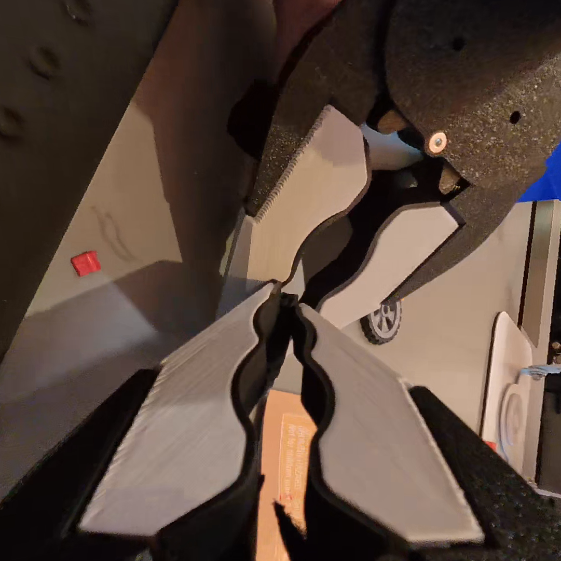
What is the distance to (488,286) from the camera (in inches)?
17.79

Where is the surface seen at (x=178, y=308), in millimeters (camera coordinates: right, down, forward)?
(-41, 13, 171)

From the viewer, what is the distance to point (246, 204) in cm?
13.6

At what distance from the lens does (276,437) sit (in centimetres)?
19.3

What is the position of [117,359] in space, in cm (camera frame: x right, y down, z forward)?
(-5.9, 3.0, 14.9)

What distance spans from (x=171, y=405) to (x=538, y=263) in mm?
666

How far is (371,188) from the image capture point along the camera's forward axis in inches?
6.40

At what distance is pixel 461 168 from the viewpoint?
13.9cm

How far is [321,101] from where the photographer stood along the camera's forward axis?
12.6cm

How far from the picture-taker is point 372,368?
97mm

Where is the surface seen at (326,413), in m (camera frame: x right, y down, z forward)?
(0.010, 0.029, 0.085)

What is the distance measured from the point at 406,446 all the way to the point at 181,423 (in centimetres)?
4.4

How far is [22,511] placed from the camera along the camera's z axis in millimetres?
62

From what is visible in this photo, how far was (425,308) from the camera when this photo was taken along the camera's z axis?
1.108ft
